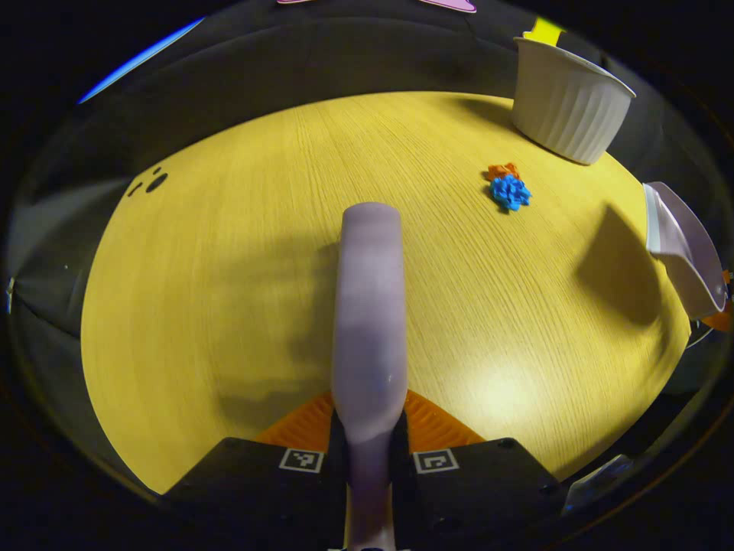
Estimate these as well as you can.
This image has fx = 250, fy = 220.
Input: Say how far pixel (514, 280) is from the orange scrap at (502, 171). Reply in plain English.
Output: In the real scene, pixel (514, 280) and the orange scrap at (502, 171) are separated by 155 millimetres, point to point.
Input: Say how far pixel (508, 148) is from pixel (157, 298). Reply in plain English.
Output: In the real scene, pixel (508, 148) and pixel (157, 298) are separated by 505 millimetres, point to point.
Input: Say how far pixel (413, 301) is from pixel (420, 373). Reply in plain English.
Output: In the real scene, pixel (413, 301) and pixel (420, 373) are separated by 61 millimetres, point to point.
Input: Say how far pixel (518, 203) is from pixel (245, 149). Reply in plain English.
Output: In the real scene, pixel (518, 203) and pixel (245, 149) are separated by 370 millimetres, point to point.
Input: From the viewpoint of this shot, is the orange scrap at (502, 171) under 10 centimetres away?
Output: nope
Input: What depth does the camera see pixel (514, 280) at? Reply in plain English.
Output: Pixel (514, 280) appears at a camera distance of 181 millimetres.
